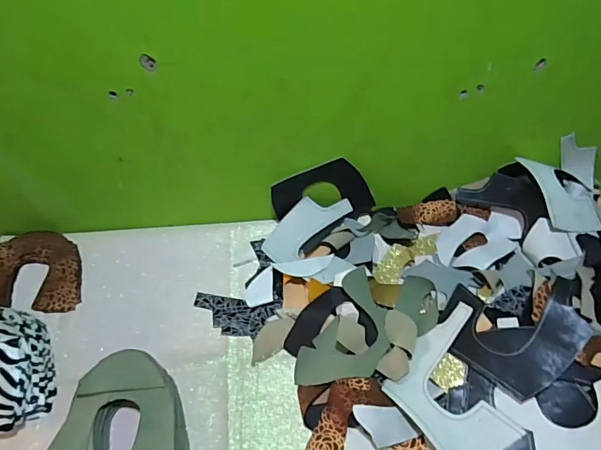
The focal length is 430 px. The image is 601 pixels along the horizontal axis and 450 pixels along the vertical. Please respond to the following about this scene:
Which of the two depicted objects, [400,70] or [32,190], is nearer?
[400,70]

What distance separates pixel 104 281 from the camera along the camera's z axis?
776mm

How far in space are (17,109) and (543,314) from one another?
0.777 meters

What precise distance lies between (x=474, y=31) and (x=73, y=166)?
25.66 inches

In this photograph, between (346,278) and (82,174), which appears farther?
(82,174)

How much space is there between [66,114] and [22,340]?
332mm

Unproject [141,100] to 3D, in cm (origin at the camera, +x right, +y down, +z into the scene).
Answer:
(-22.5, -17.8, 63.2)

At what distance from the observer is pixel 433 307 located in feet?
2.205

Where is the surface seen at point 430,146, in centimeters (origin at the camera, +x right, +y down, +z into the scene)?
(22.2, -13.3, 72.7)

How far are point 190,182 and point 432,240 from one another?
1.472 feet

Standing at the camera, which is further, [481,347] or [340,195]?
[340,195]

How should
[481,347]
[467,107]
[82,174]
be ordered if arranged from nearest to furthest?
[481,347] → [467,107] → [82,174]

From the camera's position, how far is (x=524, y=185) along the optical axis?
2.443 ft

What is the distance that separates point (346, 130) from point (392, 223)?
8.14 inches

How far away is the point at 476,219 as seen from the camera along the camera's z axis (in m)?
0.781

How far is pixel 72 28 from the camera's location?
0.539 metres

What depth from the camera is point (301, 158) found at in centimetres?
73.5

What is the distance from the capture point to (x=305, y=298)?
730 mm

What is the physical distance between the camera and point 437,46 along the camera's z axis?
63.9 centimetres

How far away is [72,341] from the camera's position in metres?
0.707

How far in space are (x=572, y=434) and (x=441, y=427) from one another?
0.519 ft

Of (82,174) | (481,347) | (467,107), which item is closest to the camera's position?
(481,347)

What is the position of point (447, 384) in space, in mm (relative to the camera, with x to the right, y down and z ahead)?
(205, 222, 593)
